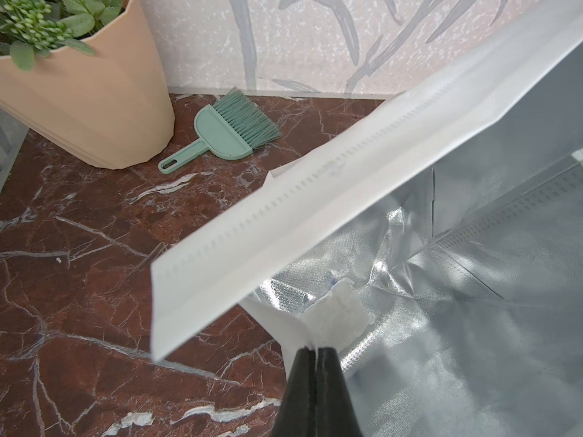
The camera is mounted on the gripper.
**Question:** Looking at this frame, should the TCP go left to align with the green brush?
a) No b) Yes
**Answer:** b)

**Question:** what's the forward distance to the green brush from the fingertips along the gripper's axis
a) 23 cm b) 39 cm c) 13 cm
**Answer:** b)

